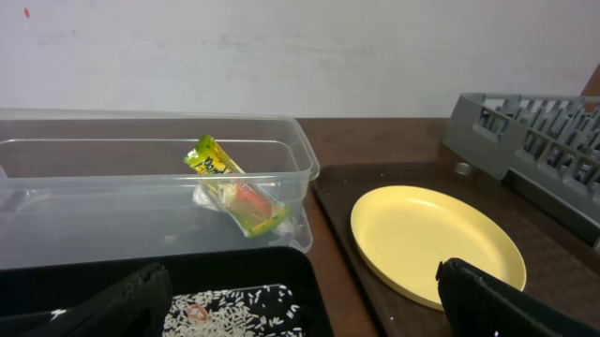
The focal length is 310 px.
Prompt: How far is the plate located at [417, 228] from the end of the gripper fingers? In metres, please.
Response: My estimate: 0.309 m.

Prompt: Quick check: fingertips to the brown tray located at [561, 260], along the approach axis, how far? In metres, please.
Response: Still 0.199 m.

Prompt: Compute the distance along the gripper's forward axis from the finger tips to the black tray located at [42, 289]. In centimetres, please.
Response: 9.3 cm.

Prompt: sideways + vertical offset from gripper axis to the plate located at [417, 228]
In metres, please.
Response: Shift 0.140 m right and 0.155 m down.

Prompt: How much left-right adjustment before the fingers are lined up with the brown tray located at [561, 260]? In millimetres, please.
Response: It's 302 mm right.

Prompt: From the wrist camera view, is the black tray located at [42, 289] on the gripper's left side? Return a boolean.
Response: true

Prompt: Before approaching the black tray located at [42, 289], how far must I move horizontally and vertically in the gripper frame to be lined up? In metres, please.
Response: Move 0.196 m left and 0.111 m down.

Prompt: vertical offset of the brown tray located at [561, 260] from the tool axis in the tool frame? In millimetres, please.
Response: Move the gripper 179 mm down.

